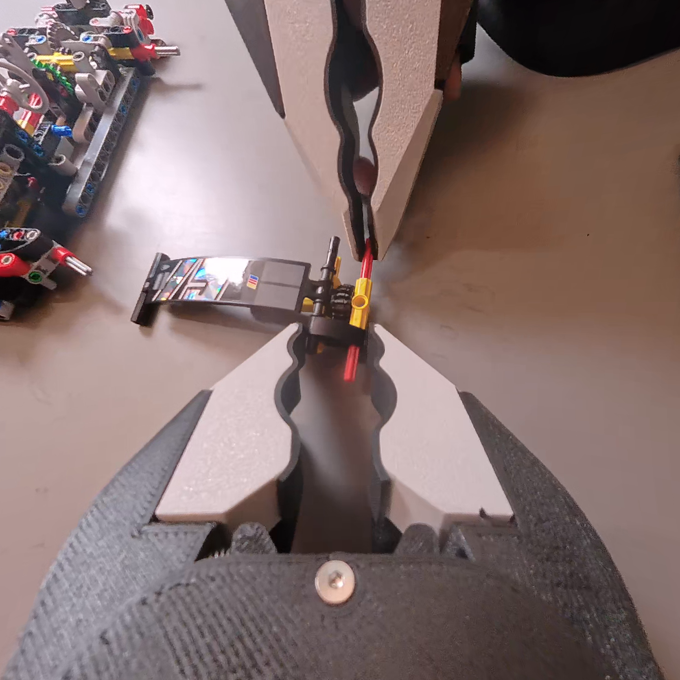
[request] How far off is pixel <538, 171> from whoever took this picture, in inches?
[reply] That's 7.4 in.
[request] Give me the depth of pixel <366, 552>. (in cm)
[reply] Roughly 12.6 cm from the viewpoint.
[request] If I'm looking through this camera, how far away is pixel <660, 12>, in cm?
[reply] That's 20.2 cm.
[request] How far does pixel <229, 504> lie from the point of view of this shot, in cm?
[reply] 6.3 cm.
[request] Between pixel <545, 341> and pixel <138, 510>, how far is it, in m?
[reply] About 0.166 m, straight-line.
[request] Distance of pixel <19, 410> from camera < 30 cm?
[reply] yes
